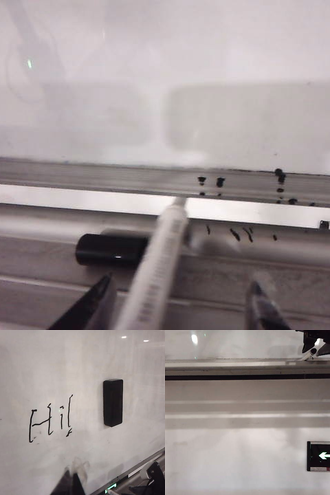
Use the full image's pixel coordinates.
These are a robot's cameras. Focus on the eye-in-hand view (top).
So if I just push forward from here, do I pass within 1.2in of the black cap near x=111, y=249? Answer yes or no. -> No
